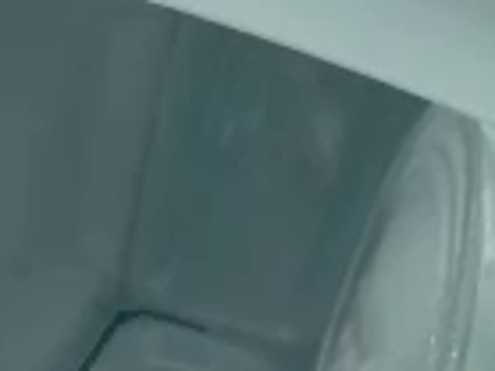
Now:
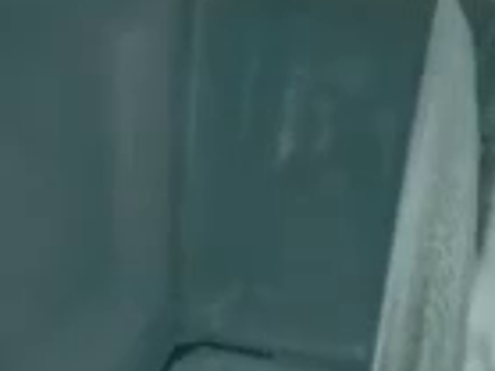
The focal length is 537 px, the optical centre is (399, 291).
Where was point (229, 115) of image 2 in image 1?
[197, 113]
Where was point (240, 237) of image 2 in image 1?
[190, 220]
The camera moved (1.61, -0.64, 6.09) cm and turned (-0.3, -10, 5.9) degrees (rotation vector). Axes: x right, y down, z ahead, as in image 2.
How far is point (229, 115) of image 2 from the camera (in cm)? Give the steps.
Match in image 1: (197, 113)
Lens distortion: too large to triangulate
Estimated depth ≈ 33.3 cm
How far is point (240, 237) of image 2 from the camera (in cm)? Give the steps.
Match in image 1: (190, 220)
Lens distortion: too large to triangulate
Estimated depth ≈ 37.5 cm
